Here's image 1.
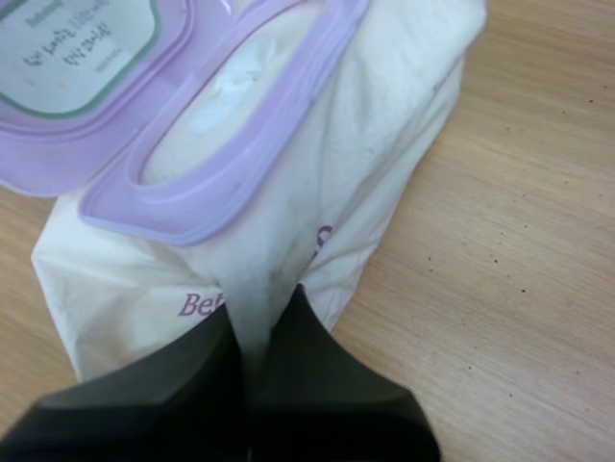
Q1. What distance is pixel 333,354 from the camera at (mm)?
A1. 78

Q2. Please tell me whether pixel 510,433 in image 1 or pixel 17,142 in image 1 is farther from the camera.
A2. pixel 510,433 in image 1

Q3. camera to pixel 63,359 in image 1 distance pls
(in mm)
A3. 158

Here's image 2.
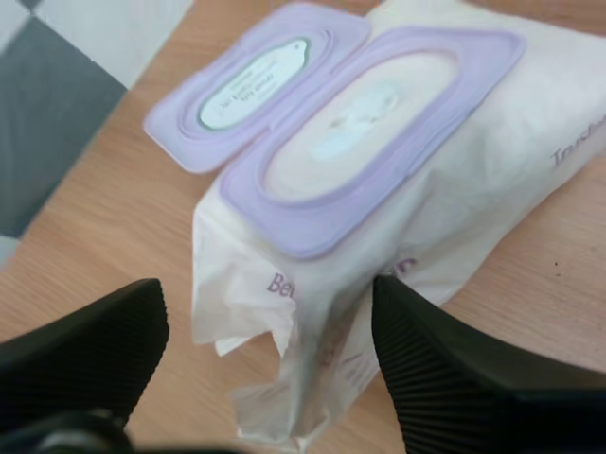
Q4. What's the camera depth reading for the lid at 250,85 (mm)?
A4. 180

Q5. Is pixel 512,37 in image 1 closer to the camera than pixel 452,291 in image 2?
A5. no

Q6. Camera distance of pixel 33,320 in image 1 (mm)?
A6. 166

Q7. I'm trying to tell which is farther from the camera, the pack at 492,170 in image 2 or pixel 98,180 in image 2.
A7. pixel 98,180 in image 2

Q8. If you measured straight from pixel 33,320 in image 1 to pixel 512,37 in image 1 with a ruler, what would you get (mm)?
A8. 284

